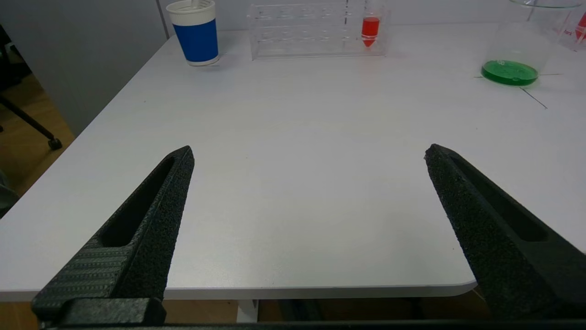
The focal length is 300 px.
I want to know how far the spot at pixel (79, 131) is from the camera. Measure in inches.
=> Depth: 40.8 in.
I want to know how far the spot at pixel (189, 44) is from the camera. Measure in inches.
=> Depth: 19.5 in.
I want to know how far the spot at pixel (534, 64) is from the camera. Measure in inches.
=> Depth: 15.7 in.
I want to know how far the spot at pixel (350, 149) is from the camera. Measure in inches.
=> Depth: 12.8 in.
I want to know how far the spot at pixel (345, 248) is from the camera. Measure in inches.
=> Depth: 9.3 in.
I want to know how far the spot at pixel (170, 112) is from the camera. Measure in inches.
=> Depth: 15.9 in.
